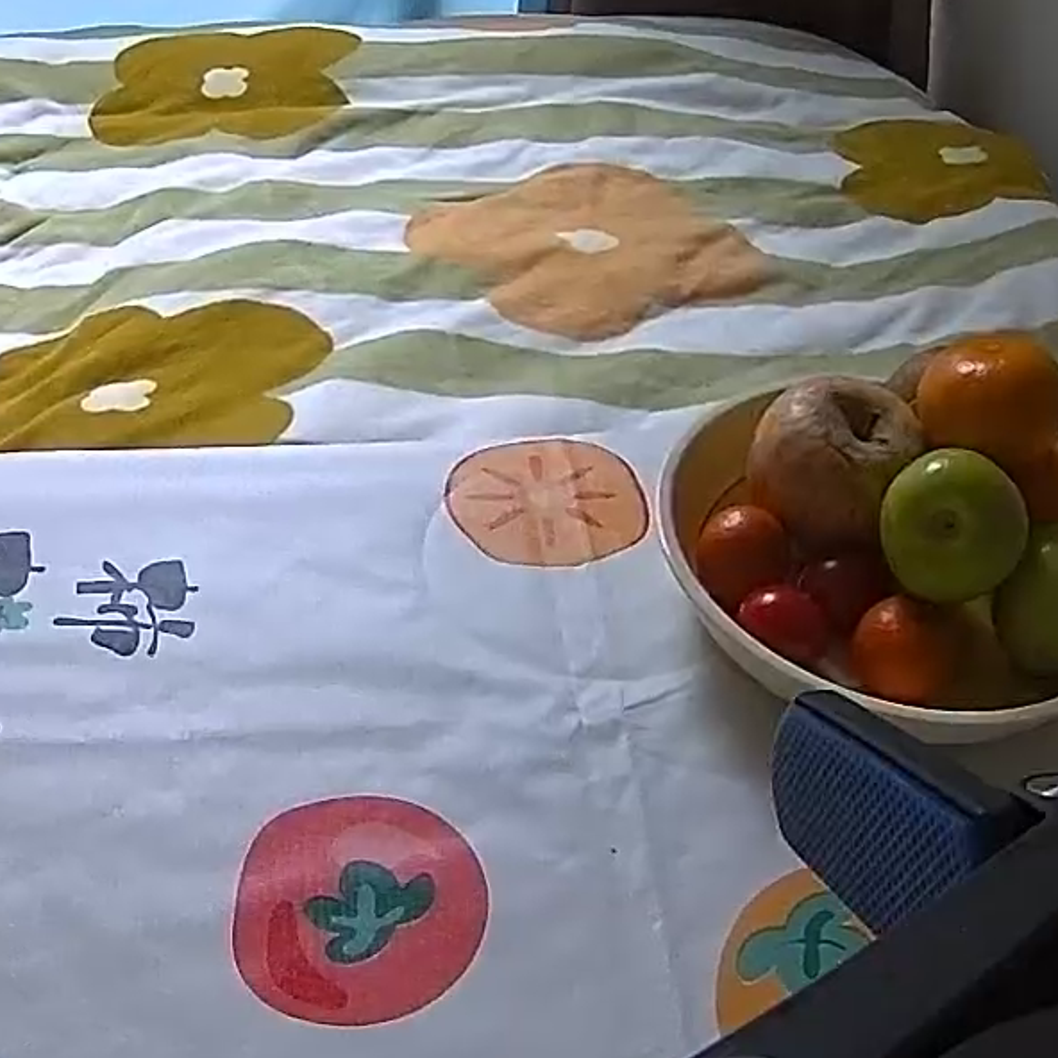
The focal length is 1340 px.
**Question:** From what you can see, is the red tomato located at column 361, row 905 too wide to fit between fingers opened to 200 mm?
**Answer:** no

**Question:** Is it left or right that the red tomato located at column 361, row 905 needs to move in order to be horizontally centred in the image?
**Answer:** right

